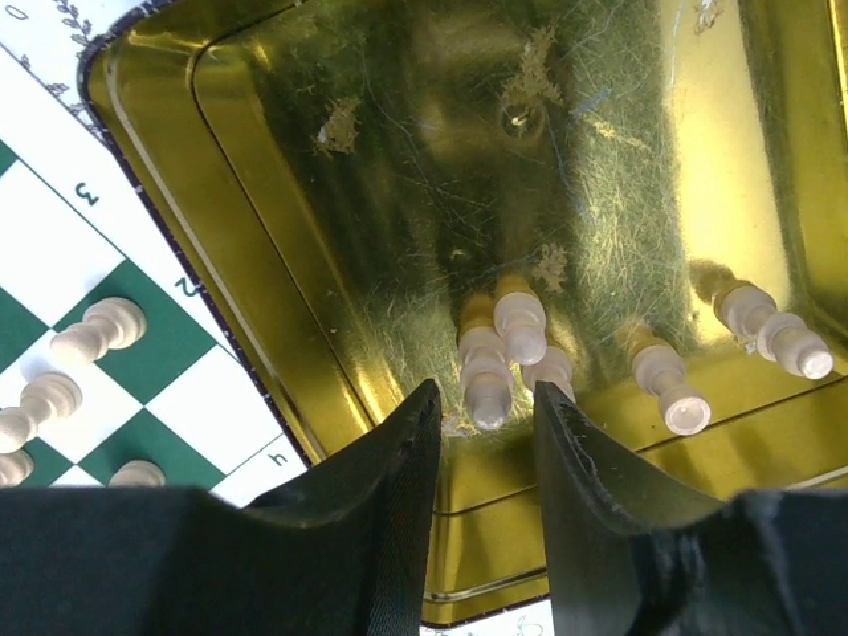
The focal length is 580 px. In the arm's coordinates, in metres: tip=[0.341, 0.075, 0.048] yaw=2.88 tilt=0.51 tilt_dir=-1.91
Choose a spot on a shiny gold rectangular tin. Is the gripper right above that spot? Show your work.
Shiny gold rectangular tin: at (390, 151)
Spot straight below the gripper: (488, 388)
Offset right in the picture ≈ -0.026 m
Offset up in the picture ≈ 0.059 m
Picture right, in the arm's axes = (cos(yaw), sin(yaw)) = (cos(2.88), sin(2.88)) = (-0.966, 0.259)
Picture up, in the arm's axes = (-sin(yaw), cos(yaw)) = (-0.259, -0.966)
Move = offset right · picture right + offset up · picture up = -0.026 · (-0.966, 0.259) + 0.059 · (-0.259, -0.966) = (0.010, -0.064) m
Target = tip + move = (0.341, 0.075) + (0.010, -0.064) = (0.351, 0.011) m
Distance to move = √(0.010² + (-0.064)²) = 0.065 m
Lined up (within 0.02 m)? 0.065 ≥ 0.02, so no
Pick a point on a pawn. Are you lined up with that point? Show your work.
Pawn: at (109, 327)
Spot straight below the gripper: (488, 388)
Offset right in the picture ≈ -0.112 m
Offset up in the picture ≈ 0.010 m
Picture right, in the arm's axes = (cos(yaw), sin(yaw)) = (cos(2.88), sin(2.88)) = (-0.966, 0.259)
Picture up, in the arm's axes = (-sin(yaw), cos(yaw)) = (-0.259, -0.966)
Move = offset right · picture right + offset up · picture up = -0.112 · (-0.966, 0.259) + 0.010 · (-0.259, -0.966) = (0.106, -0.039) m
Target = tip + move = (0.341, 0.075) + (0.106, -0.039) = (0.447, 0.036) m
Distance to move = √(0.106² + (-0.039)²) = 0.113 m
Lined up (within 0.02 m)? 0.113 ≥ 0.02, so no
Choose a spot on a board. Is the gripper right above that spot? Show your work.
Board: at (43, 237)
Spot straight below the gripper: (488, 388)
Offset right in the picture ≈ -0.132 m
Offset up in the picture ≈ 0.036 m
Picture right, in the arm's axes = (cos(yaw), sin(yaw)) = (cos(2.88), sin(2.88)) = (-0.966, 0.259)
Picture up, in the arm's axes = (-sin(yaw), cos(yaw)) = (-0.259, -0.966)
Move = offset right · picture right + offset up · picture up = -0.132 · (-0.966, 0.259) + 0.036 · (-0.259, -0.966) = (0.118, -0.069) m
Target = tip + move = (0.341, 0.075) + (0.118, -0.069) = (0.459, 0.006) m
Distance to move = √(0.118² + (-0.069)²) = 0.137 m
Lined up (within 0.02 m)? 0.137 ≥ 0.02, so no
